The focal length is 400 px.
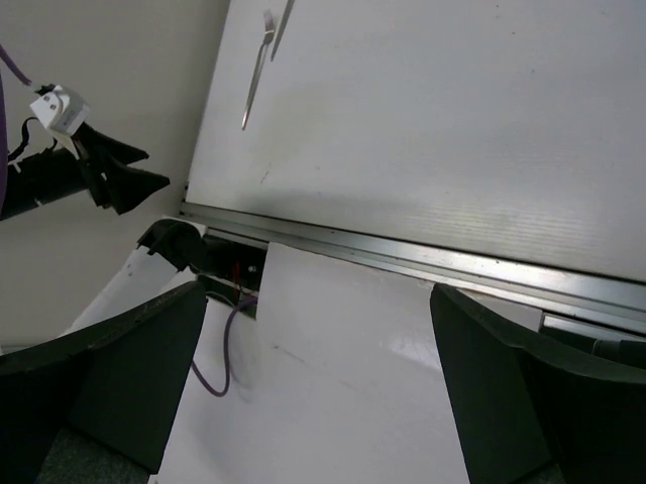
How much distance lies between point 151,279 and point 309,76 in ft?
1.317

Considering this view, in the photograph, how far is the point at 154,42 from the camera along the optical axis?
835 millimetres

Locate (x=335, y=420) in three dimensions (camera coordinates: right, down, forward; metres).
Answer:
(0.005, 0.233, 0.505)

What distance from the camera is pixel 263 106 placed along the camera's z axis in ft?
2.355

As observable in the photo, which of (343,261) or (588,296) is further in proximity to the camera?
(343,261)

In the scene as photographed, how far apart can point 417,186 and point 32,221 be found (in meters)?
0.712

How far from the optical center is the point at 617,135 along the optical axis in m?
0.348

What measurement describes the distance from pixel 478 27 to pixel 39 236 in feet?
2.684

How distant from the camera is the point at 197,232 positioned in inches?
24.31

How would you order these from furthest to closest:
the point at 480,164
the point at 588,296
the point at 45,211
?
the point at 45,211 > the point at 480,164 > the point at 588,296

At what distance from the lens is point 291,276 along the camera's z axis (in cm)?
59.7

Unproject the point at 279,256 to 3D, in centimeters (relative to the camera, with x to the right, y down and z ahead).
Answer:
(-8.3, 2.8, 62.3)

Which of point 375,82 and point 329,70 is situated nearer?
point 375,82

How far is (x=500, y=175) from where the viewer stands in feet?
1.357

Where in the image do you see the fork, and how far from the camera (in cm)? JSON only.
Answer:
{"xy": [257, 74], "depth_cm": 74.6}

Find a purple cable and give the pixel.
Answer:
[226,351]

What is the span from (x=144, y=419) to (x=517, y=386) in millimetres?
91

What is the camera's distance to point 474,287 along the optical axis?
41.6 cm

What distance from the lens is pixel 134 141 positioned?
0.838m
